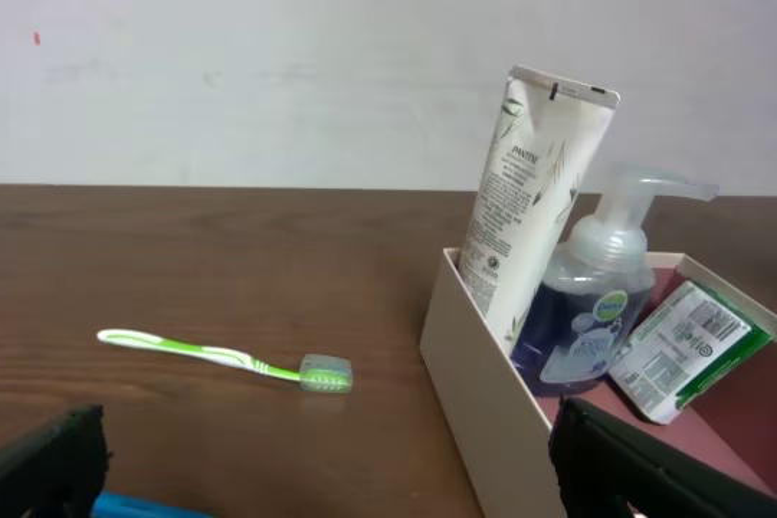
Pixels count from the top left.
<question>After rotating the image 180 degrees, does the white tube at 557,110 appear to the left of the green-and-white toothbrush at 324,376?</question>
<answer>Yes</answer>
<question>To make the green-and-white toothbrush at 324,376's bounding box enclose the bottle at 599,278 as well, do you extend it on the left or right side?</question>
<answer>Right</answer>
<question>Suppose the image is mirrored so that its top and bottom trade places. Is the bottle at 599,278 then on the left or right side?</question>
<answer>Right</answer>
